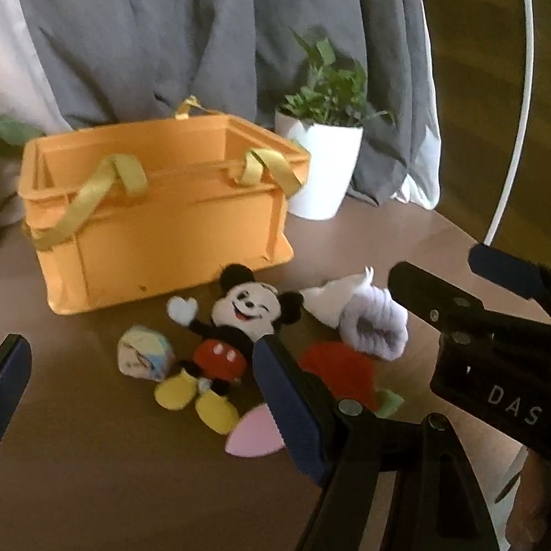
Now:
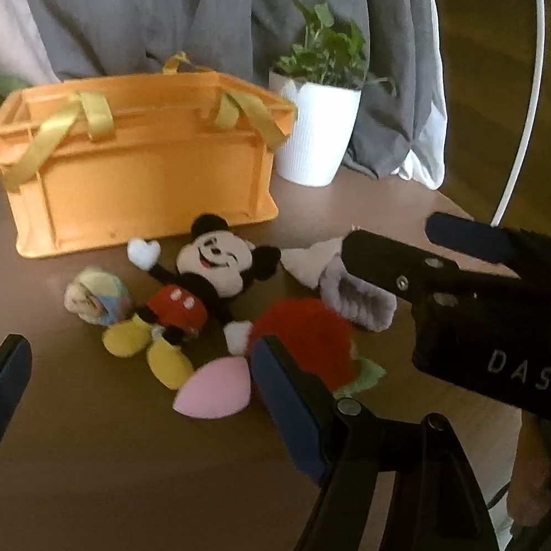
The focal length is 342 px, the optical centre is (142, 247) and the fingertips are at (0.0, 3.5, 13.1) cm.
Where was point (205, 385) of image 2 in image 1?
[250, 428]
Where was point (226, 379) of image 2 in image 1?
[270, 422]
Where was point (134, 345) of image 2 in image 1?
[184, 398]
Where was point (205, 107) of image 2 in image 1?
[232, 166]
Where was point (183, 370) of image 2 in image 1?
[230, 417]
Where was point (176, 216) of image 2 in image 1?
[203, 266]
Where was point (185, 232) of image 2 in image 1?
[212, 281]
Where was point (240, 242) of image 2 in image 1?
[267, 291]
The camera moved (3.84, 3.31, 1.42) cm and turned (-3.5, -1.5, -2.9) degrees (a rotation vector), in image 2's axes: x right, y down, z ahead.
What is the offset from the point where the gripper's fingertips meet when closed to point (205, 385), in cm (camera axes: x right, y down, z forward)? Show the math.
Match in image 1: (250, 428)
Lens distortion: too large to triangulate
Depth by eye ≈ 19.6 cm
Right of the camera ≈ 3.9 cm
Down from the camera ≈ 8.5 cm
Offset = (right, down, depth) - fingertips = (3.9, 8.5, 19.6) - (0.0, 3.5, 13.1) = (3.9, 5.0, 6.5) cm
Is that point where the fingertips would close? no
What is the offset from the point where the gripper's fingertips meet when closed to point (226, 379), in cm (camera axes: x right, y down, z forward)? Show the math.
Match in image 1: (270, 422)
Lens distortion: too large to triangulate
Depth by eye ≈ 19.4 cm
Right of the camera ≈ 5.2 cm
Down from the camera ≈ 8.1 cm
Offset = (right, down, depth) - fingertips = (5.2, 8.1, 19.4) - (0.0, 3.5, 13.1) = (5.2, 4.6, 6.3) cm
Is that point where the fingertips would close? no
